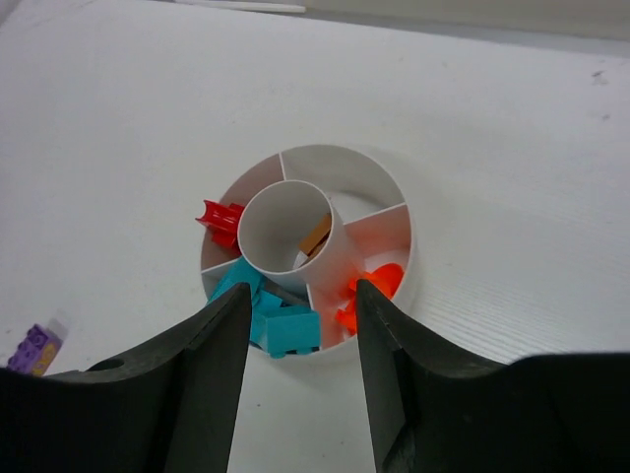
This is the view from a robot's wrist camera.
Which one is deeper in the image, pixel x=262, y=444 or pixel x=245, y=34? Answer: pixel x=245, y=34
Distance of pixel x=595, y=195 from the lens in mm? Answer: approximately 299 millimeters
Distance of pixel x=52, y=222 from the lens in mm? Answer: approximately 483 millimeters
Need to know if pixel x=193, y=332 is further from the camera than pixel x=578, y=80. Answer: nope
So how far away from us is pixel x=344, y=234 in this picture in mm? Answer: approximately 244 millimeters
how far pixel x=595, y=195 from pixel x=193, y=332
(Unit: mm) Answer: approximately 325 millimeters
